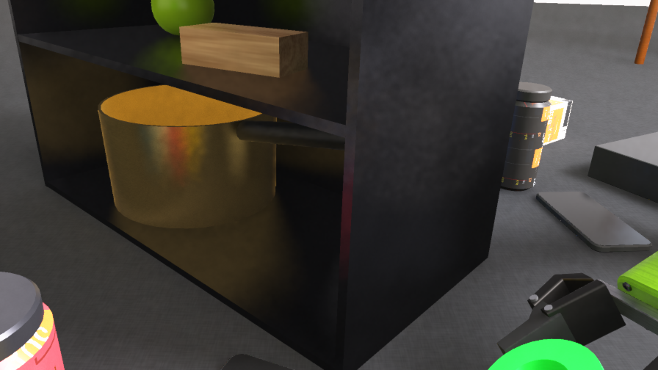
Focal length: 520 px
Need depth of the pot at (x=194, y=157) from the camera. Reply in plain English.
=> The pot at (x=194, y=157) sits about 52.6 centimetres away.
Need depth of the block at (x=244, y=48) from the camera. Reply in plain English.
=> The block at (x=244, y=48) sits about 42.2 centimetres away.
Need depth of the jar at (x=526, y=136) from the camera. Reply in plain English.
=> The jar at (x=526, y=136) sits about 66.3 centimetres away.
